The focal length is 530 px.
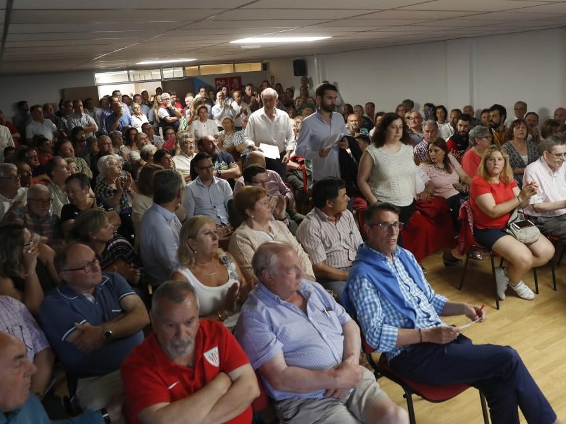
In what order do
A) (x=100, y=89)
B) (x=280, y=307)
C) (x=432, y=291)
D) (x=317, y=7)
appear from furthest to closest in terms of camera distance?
(x=100, y=89), (x=317, y=7), (x=432, y=291), (x=280, y=307)

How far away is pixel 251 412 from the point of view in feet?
6.57

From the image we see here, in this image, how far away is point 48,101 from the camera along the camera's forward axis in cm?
1309

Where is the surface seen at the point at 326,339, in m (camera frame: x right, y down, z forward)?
(0.18, 0.53, 2.22)

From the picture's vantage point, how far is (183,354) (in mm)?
1909

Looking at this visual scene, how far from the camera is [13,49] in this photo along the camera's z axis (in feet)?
16.7

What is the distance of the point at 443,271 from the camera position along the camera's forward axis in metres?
4.78

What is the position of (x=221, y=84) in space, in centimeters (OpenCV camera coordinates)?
(-175, -362, 1512)

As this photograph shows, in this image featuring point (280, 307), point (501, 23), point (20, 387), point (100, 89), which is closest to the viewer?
point (20, 387)

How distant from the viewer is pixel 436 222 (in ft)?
15.4

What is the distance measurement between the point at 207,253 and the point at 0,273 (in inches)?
40.1

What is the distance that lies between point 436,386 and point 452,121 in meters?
6.30

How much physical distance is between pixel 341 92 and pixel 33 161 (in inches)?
330

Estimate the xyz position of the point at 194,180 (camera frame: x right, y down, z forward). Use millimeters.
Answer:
(-781, -282, 4692)

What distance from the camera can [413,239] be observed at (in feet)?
15.1

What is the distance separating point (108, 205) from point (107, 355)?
2790mm

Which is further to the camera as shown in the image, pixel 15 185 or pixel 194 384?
pixel 15 185

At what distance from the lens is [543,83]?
7811 mm

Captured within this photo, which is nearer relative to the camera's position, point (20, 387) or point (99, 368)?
point (20, 387)

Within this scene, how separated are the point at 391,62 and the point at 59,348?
976cm

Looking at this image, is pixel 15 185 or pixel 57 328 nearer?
pixel 57 328

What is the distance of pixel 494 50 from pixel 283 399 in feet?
26.2

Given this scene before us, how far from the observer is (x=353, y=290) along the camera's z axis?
96.7 inches
